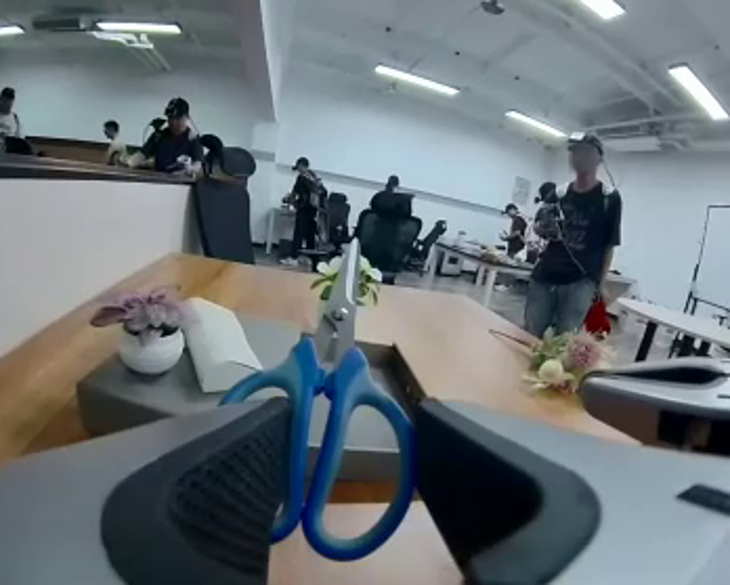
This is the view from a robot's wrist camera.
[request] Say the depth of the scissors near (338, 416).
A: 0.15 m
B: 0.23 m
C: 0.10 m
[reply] C
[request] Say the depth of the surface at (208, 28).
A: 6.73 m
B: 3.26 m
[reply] B
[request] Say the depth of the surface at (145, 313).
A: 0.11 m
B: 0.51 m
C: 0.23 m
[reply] C
